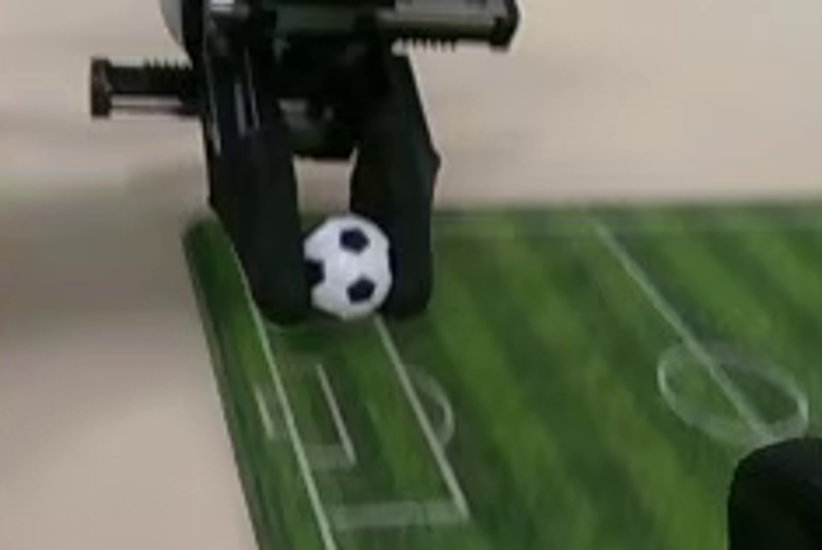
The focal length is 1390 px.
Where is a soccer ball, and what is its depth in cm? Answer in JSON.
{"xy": [348, 253], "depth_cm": 30.2}
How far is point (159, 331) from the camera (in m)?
0.337
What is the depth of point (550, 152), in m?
0.434
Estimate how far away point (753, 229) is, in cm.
39.0
